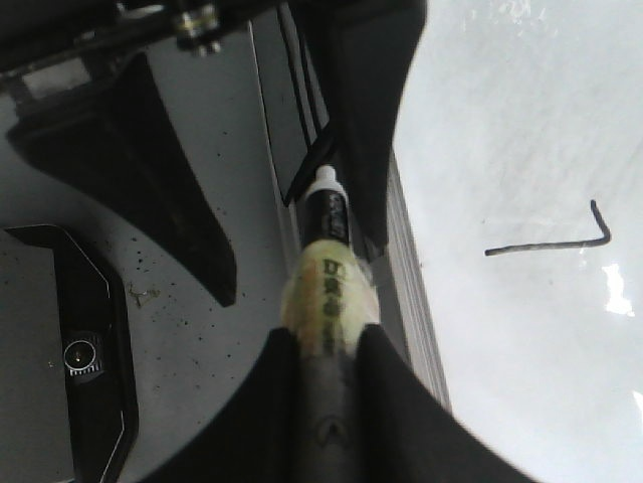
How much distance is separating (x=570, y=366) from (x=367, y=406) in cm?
20.8

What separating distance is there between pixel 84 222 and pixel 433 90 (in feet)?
3.092

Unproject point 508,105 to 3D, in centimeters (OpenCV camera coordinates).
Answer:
(10.4, -7.1, 28.0)

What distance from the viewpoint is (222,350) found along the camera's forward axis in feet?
3.432

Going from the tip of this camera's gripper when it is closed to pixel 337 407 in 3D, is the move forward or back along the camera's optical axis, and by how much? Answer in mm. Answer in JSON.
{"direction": "back", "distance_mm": 27}

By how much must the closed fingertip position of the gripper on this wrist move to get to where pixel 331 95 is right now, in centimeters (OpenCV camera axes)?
(0.1, -6.4, 0.0)

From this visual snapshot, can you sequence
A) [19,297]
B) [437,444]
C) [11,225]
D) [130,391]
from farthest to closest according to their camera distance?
[11,225] → [130,391] → [19,297] → [437,444]

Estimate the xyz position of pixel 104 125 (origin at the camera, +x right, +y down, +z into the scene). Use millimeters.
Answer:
(-44, -21, 100)

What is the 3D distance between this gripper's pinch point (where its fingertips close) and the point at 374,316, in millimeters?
18

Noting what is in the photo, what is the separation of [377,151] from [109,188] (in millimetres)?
63

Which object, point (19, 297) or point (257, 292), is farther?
point (257, 292)

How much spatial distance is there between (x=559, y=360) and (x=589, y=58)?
0.513 ft

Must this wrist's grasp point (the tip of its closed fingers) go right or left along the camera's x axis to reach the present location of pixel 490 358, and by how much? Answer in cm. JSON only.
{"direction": "right", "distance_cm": 9.0}

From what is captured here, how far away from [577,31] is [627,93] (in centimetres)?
4.4

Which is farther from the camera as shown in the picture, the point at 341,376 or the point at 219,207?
the point at 219,207

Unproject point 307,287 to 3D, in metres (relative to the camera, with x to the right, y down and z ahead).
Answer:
(-0.004, 0.014, 0.123)

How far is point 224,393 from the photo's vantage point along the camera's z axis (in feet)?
3.356

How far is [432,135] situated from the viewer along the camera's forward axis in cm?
30.5

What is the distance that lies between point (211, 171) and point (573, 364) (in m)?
1.023

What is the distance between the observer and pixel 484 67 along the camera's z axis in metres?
0.290

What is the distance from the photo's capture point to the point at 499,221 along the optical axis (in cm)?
27.6

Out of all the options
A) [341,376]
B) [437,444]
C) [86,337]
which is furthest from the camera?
[86,337]

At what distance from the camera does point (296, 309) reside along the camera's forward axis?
11.9 centimetres

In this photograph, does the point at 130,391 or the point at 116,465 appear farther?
the point at 130,391

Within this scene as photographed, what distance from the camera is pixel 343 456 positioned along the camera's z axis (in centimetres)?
8.2

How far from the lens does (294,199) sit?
67.5cm

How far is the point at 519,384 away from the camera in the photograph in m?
0.261
